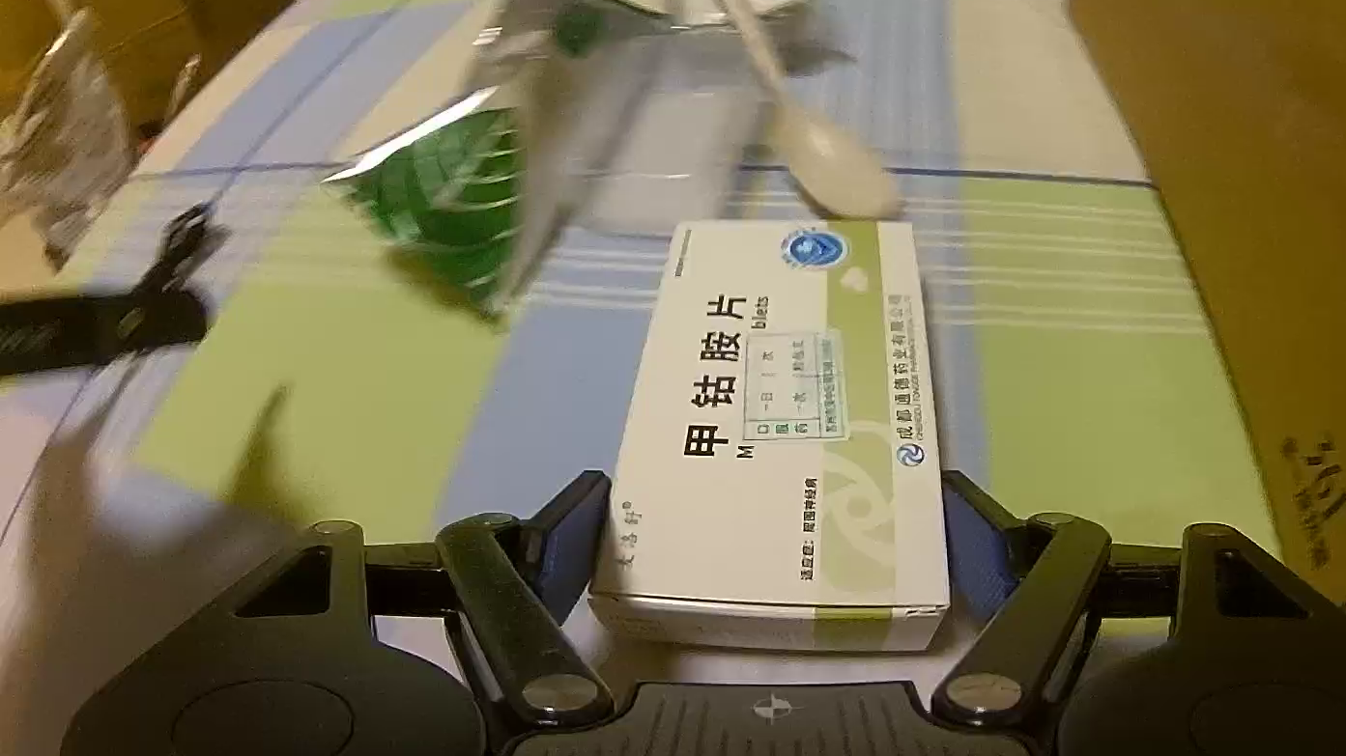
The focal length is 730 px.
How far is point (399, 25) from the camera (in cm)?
39.7
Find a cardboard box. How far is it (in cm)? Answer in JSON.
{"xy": [1317, 51], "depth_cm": 12.9}
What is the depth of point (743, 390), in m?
0.152
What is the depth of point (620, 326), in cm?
22.1
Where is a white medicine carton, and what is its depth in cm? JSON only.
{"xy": [775, 490], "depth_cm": 13.4}
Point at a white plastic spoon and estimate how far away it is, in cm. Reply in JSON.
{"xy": [840, 173], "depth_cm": 25.1}
